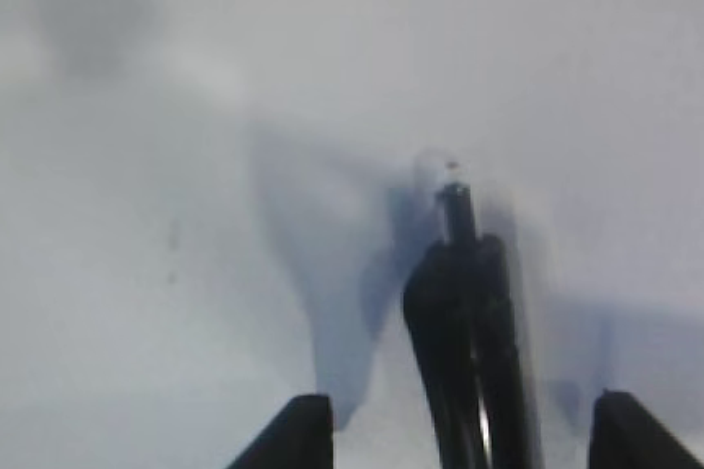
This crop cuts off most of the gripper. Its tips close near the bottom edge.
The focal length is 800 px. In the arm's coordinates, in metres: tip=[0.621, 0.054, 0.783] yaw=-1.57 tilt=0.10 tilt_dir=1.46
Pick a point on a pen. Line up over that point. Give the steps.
Pen: at (461, 322)
Spot straight below the gripper: (460, 448)
Gap right in the image ~ 0.000 m
Gap up in the image ~ 0.021 m
Image right, in the arm's axes = (cos(yaw), sin(yaw)) = (cos(-1.57), sin(-1.57)) = (0.001, -1.000)
Image up, in the arm's axes = (-sin(yaw), cos(yaw)) = (1.000, 0.001)
Move = gap right * image right + gap up * image up = 0.000 * (0.001, -1.000) + 0.021 * (1.000, 0.001) = (0.021, 0.000) m
Target = tip + move = (0.621, 0.054) + (0.021, 0.000) = (0.642, 0.054) m
Distance to move = sqrt(0.021**2 + 0.000**2) = 0.021 m
Already lined up (within 0.02 m)? 0.021 >= 0.02, so no
